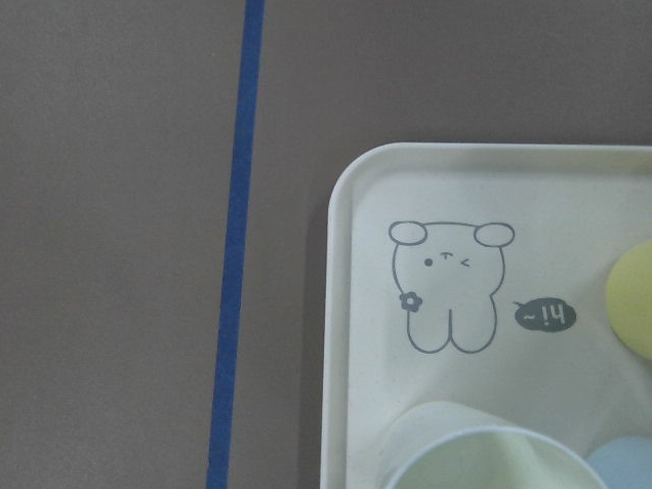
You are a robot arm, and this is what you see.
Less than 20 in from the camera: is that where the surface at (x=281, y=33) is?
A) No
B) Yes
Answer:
B)
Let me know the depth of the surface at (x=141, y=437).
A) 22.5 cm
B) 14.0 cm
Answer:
A)
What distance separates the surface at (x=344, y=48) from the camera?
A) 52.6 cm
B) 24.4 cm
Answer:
B)
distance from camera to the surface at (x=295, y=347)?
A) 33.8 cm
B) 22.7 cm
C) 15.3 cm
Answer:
B)
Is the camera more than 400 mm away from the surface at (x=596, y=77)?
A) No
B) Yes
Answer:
A)
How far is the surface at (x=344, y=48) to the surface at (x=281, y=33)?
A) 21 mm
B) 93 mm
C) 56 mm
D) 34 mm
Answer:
D)
